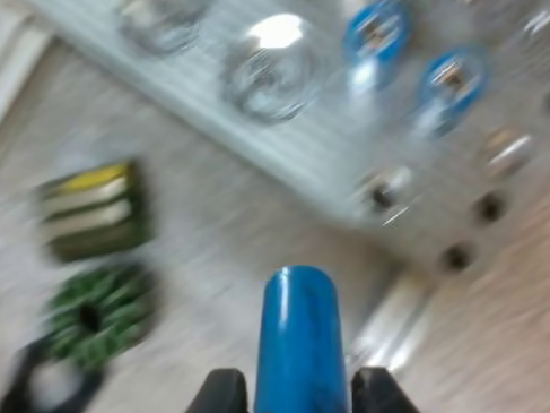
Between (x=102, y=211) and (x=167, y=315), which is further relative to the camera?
(x=167, y=315)

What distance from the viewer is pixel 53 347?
293 mm

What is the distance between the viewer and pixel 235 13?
0.910 ft

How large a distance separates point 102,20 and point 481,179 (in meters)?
0.16

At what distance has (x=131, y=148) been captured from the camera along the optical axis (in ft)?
1.09

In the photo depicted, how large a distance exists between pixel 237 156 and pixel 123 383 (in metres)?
0.12

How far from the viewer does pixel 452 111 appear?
0.856ft

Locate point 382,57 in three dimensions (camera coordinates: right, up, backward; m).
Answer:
(0.039, 0.054, -0.251)

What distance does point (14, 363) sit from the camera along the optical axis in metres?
0.34

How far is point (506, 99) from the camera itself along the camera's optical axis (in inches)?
10.31

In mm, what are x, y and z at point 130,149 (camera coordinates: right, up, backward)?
(-70, 27, -332)

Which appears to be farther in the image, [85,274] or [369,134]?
[85,274]

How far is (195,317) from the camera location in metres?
0.33

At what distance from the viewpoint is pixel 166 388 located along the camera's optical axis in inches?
12.86

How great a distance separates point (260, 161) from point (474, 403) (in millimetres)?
149

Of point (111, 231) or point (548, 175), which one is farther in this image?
point (111, 231)

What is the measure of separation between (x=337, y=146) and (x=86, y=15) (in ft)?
0.38
